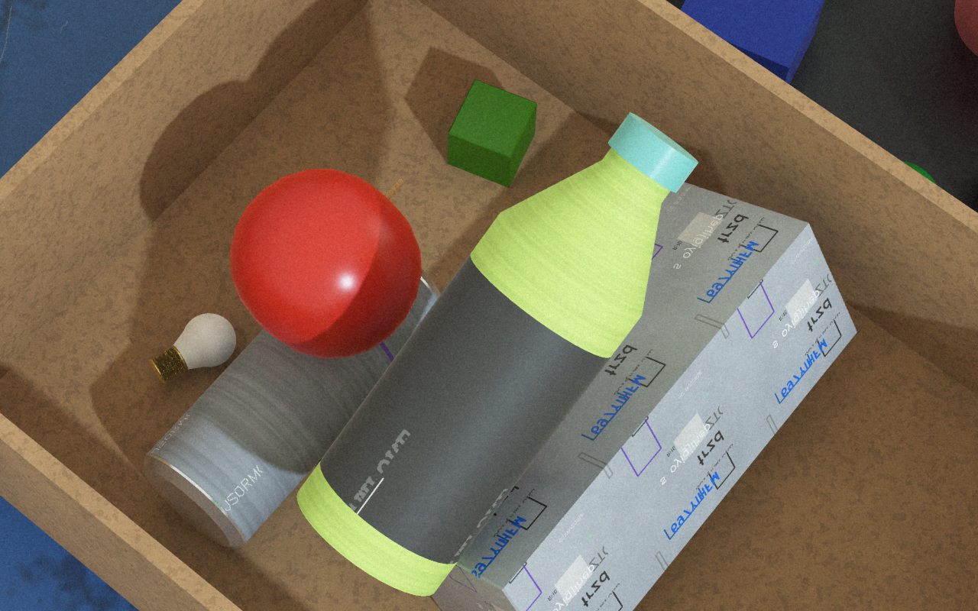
### Find the distance between the bulb at pixel (197,347) and the box at pixel (665,414). Answer in inches. Number only.
8.1

### Range to the block at pixel (491,133), in inches? Number only.
36.9

### what is distance of the box at pixel (665,414) to the camera
Answer in inches. Number only.
32.3

### If I drew a straight line from pixel (674,266) to the can at pixel (265,428), how long would it be, in inches? Number only.
6.8

